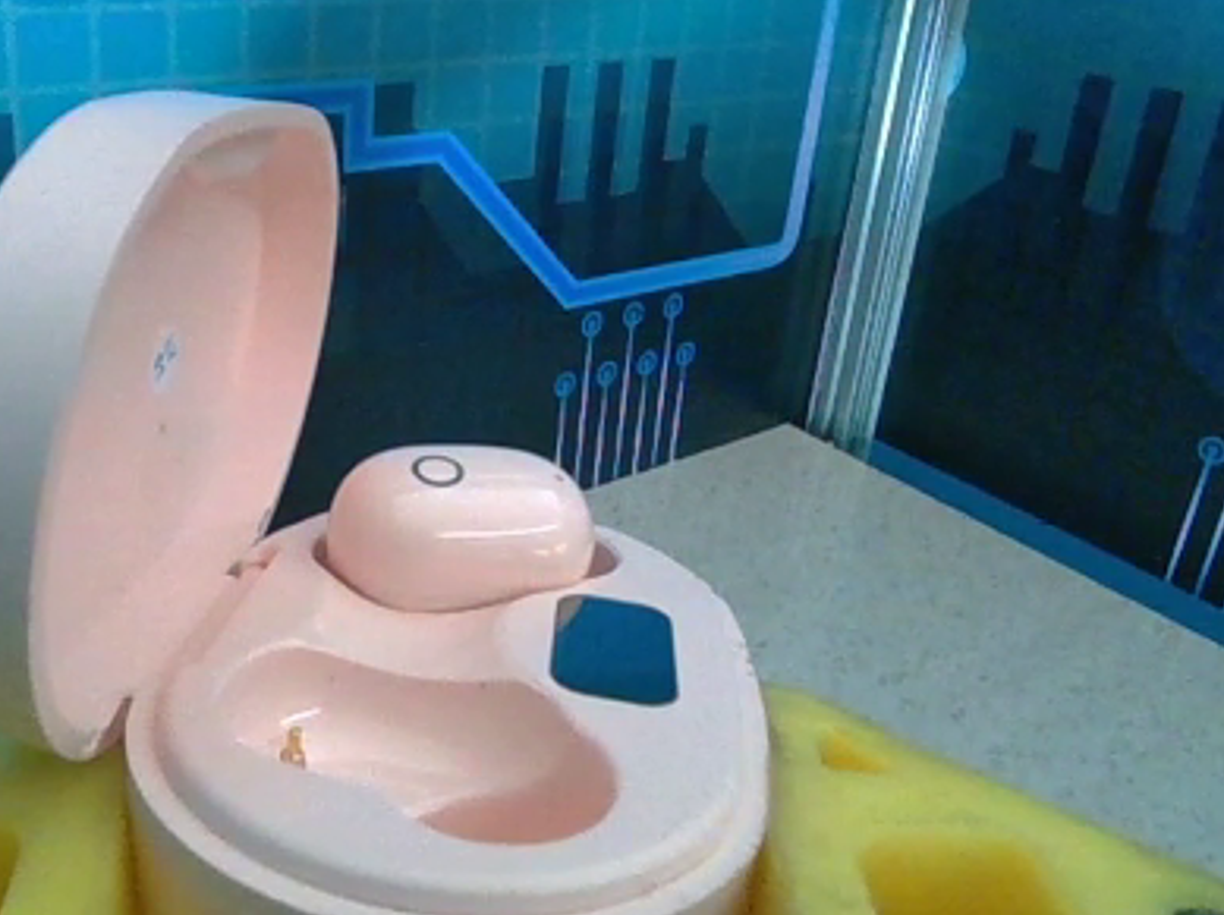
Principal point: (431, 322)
### What are the coordinates, in mm, of the pink earbud in a camera-centered frame with axes x forward, y right, z down?
(87, 1, 15)

